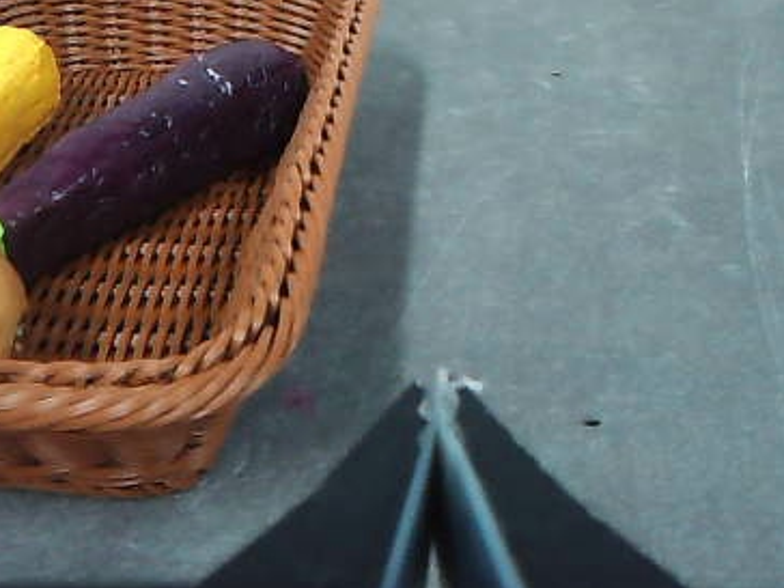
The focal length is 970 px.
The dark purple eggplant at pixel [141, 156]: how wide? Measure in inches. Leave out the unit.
1.6
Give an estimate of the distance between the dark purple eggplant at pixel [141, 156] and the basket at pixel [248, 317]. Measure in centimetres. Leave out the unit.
12.5
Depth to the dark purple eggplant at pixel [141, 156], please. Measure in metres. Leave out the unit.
0.328
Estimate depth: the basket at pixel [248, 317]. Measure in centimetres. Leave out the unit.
22.6
